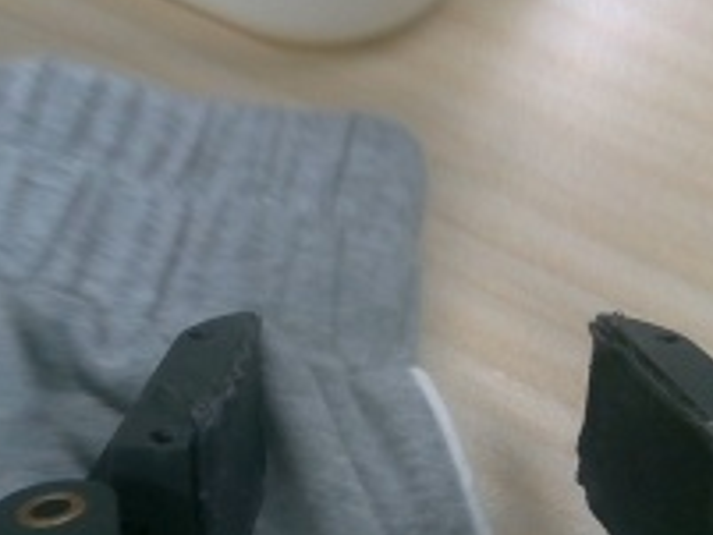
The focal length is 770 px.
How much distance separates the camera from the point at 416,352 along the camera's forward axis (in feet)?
0.387

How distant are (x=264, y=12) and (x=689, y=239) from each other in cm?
9.0

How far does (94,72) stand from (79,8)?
0.018m

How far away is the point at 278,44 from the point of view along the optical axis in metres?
0.157

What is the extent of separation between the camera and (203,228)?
12.0 cm

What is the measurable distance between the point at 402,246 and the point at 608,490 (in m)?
0.059

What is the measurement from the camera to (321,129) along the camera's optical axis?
14.7cm

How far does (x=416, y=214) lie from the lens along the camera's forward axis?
0.139 metres

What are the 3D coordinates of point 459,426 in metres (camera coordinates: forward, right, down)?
(0.117, 0.016, 0.024)

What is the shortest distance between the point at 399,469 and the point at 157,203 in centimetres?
5.7

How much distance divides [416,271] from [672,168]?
2.23 inches

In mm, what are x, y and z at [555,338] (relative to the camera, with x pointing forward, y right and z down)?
(130, 34, 12)

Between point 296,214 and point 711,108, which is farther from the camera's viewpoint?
point 711,108

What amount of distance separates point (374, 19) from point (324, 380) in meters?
0.080

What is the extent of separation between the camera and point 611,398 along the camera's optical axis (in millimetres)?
89

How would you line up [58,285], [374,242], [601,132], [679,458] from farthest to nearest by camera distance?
[601,132] → [374,242] → [58,285] → [679,458]

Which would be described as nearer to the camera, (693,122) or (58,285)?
(58,285)

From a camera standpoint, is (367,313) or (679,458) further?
(367,313)

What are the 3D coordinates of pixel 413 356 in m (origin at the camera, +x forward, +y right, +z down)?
(0.117, 0.009, 0.014)

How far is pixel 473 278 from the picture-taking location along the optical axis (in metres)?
0.135

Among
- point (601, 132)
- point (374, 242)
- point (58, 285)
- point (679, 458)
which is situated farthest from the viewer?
point (601, 132)

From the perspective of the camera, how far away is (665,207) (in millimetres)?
146

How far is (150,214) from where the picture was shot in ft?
0.396
